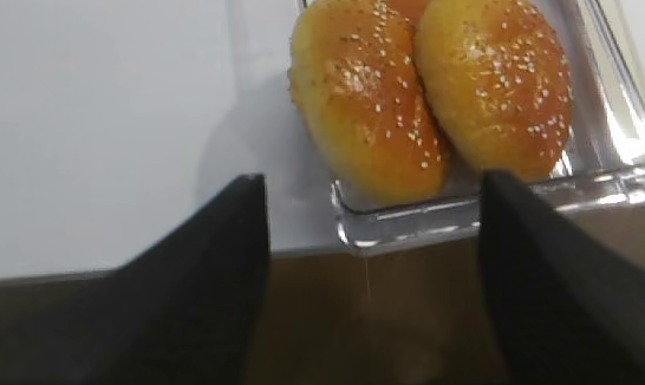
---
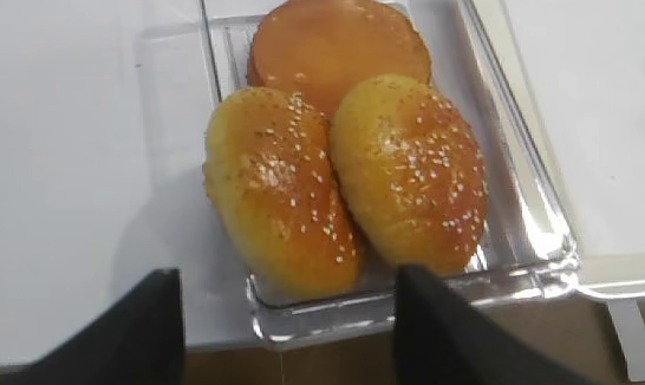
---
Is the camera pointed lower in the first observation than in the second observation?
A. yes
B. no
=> A.
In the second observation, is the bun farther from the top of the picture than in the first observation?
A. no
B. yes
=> B.
